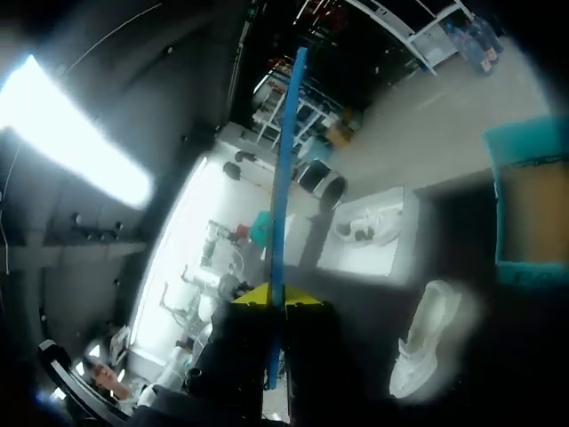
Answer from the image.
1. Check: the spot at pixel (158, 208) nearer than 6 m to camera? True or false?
true
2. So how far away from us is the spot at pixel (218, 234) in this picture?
The camera is 1.62 m from the spot at pixel (218, 234).
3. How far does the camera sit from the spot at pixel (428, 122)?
I'd say 1.30 m.
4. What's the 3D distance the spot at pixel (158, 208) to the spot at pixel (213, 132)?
I get 2.49 m.
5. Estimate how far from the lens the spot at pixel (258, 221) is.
It's 2.04 m away.
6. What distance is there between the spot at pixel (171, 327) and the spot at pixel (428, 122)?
My estimate is 6.32 m.
